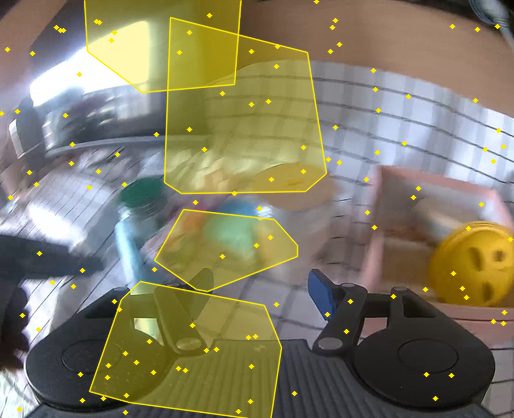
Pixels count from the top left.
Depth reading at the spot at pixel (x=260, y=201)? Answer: 18.8 cm
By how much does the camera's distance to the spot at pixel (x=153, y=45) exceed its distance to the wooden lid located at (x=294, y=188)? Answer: 5.5 cm
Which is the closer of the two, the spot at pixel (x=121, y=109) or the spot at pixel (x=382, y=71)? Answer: the spot at pixel (x=382, y=71)
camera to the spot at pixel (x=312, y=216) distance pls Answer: 17.8 cm
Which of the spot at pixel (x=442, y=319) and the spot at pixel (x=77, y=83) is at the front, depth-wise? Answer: the spot at pixel (x=442, y=319)
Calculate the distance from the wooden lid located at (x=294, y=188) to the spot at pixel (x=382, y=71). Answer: 25.0 cm
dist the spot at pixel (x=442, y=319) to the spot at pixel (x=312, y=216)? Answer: 12.8 cm
